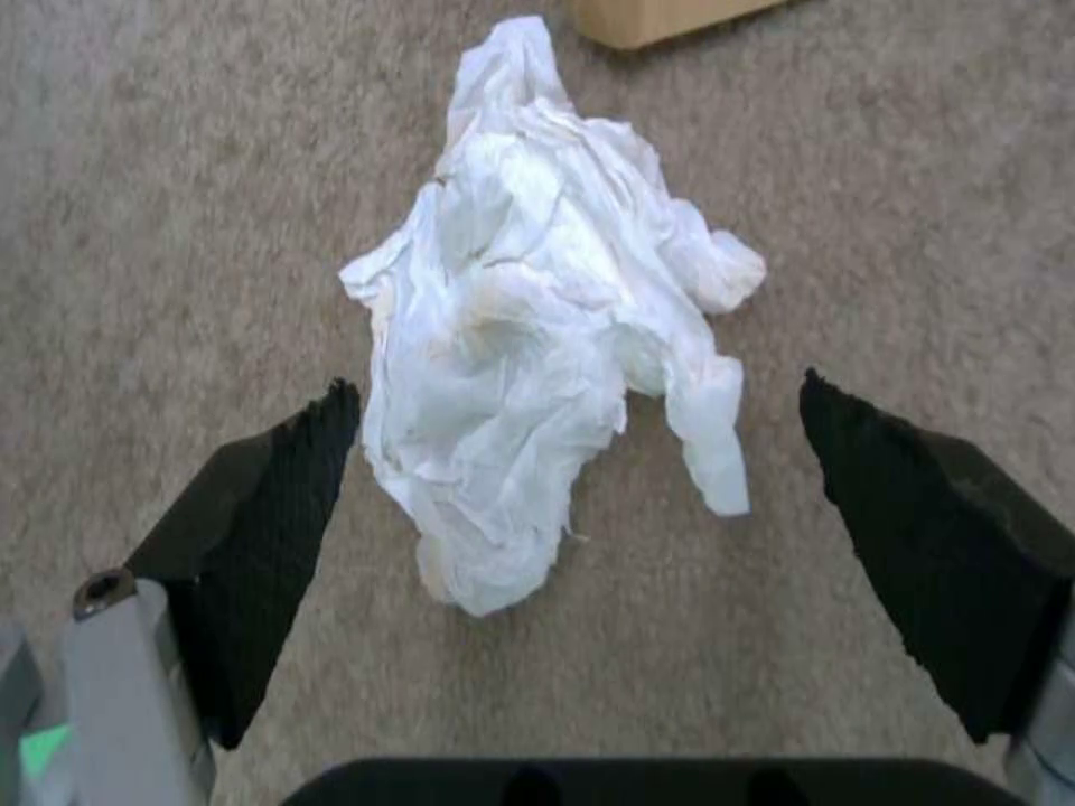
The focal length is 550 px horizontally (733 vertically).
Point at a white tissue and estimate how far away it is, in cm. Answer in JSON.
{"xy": [543, 281], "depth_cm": 13.2}
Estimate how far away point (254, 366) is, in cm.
17.9
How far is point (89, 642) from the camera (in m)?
0.064
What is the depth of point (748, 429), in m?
0.138
